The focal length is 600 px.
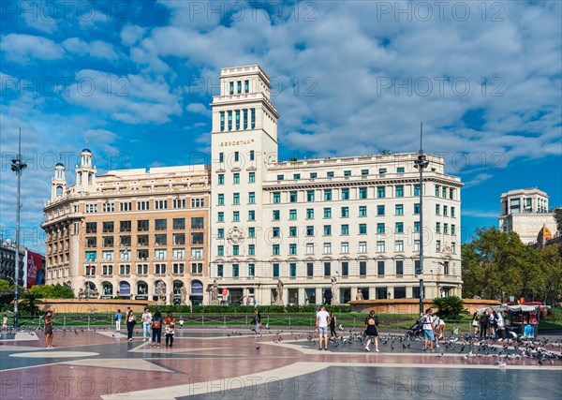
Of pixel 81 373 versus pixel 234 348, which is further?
pixel 234 348

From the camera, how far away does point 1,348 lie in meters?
27.7

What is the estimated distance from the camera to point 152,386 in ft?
52.0

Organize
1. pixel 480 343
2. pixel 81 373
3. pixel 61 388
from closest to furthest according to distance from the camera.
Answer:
1. pixel 61 388
2. pixel 81 373
3. pixel 480 343

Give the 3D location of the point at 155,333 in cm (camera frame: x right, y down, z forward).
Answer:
(-614, 652, 2920)

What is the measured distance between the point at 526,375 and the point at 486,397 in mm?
4713

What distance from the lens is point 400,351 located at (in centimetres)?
2602

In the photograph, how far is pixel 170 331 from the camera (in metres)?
28.6

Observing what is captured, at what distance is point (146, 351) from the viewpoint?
86.0 ft

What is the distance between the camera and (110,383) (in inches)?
642

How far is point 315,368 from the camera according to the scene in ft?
64.5

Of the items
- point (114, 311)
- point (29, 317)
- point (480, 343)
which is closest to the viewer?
point (480, 343)

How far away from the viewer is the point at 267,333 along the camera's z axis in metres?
42.1

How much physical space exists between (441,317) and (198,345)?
83.6 feet

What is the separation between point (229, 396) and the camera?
14.4m

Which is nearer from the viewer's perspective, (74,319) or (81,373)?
(81,373)

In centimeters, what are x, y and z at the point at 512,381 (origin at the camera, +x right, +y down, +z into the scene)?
(644, 505, 1666)

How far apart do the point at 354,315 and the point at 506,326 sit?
22937mm

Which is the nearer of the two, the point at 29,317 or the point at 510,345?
the point at 510,345

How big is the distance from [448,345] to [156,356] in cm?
1405

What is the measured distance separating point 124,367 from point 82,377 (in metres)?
2.42

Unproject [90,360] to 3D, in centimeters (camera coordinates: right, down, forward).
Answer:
(-715, 601, 2248)

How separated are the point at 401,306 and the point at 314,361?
4065 centimetres
